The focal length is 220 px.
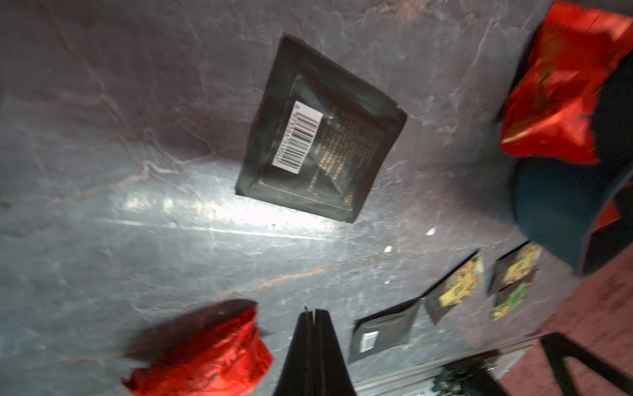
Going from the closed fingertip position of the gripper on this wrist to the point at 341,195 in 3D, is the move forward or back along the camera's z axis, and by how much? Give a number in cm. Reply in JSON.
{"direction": "forward", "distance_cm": 5.7}

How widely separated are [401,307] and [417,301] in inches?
0.88

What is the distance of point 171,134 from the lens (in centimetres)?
10.4

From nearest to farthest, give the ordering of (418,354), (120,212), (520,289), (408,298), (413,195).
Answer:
(120,212) → (413,195) → (408,298) → (418,354) → (520,289)

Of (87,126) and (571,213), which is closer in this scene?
(87,126)

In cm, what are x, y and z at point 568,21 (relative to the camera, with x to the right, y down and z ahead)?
(16.5, -10.6, 14.4)

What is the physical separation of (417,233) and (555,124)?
0.116 m

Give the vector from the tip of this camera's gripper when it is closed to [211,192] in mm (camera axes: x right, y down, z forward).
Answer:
(-57, -53, 27)

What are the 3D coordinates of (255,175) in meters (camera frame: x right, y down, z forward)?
(-0.034, -0.011, 0.127)

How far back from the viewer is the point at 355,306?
0.222 meters

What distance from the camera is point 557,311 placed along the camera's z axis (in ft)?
1.894

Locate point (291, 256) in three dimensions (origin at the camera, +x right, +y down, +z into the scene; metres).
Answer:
(-0.017, 0.041, 0.163)

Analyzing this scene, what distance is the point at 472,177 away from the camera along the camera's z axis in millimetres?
198

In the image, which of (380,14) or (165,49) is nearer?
(165,49)

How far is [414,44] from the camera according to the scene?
0.413ft

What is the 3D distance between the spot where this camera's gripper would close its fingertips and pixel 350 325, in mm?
165

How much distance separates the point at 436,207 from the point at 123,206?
22.2 cm

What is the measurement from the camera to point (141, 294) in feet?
0.441

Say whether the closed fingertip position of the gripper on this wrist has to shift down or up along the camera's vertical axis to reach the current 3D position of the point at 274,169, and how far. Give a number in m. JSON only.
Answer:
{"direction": "up", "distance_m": 0.065}

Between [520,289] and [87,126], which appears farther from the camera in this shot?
[520,289]

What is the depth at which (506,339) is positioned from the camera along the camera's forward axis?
49.4 cm

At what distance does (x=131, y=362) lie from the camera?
6.08 inches

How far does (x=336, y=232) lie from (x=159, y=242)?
0.113 m

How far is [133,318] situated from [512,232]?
1.262ft

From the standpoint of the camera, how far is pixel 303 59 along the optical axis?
0.358 feet

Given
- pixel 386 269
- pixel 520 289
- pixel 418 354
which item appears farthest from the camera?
pixel 520 289

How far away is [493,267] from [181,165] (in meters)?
0.377
